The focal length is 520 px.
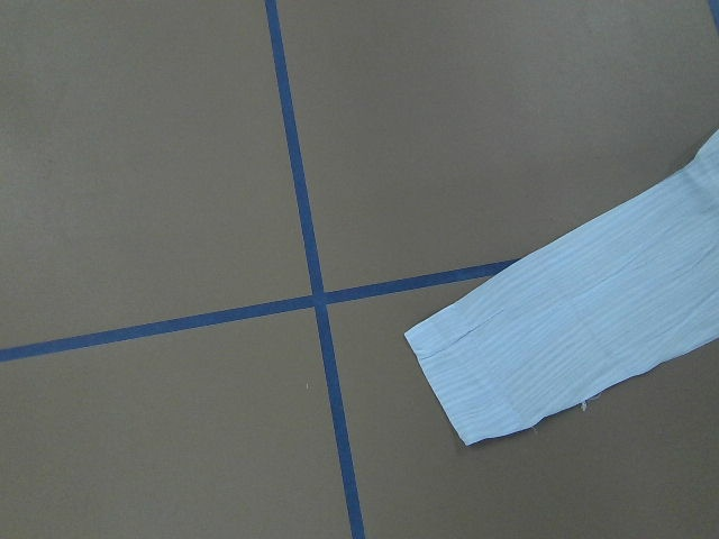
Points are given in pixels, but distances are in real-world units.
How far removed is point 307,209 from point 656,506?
36.3 centimetres

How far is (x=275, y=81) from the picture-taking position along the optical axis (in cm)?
45.7

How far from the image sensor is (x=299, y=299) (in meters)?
0.427

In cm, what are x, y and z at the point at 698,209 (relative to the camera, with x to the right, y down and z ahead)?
(28.5, -5.3, 43.9)

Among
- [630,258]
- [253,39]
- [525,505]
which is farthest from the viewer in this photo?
[253,39]

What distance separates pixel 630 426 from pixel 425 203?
241mm

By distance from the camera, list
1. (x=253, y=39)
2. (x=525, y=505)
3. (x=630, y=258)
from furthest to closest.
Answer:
(x=253, y=39), (x=630, y=258), (x=525, y=505)

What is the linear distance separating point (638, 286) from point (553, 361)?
9.5 cm

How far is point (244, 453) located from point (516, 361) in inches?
8.90

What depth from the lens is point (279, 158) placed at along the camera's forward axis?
0.446 meters

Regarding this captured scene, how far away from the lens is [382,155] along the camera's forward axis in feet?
1.465

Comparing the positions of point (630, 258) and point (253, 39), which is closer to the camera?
point (630, 258)

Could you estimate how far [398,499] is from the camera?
403mm

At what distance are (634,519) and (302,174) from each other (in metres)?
0.380

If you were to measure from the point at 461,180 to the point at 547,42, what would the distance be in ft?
0.499

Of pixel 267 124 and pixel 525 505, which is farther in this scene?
pixel 267 124

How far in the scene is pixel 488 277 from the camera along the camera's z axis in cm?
43.1

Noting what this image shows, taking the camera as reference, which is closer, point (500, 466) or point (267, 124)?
point (500, 466)

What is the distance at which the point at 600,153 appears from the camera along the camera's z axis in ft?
1.470

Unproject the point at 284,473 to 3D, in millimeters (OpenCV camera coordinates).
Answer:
(-58, 156, 405)

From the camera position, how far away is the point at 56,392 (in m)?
0.414

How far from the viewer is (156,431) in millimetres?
410

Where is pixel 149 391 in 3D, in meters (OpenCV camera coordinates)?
(-0.167, 0.094, 0.414)
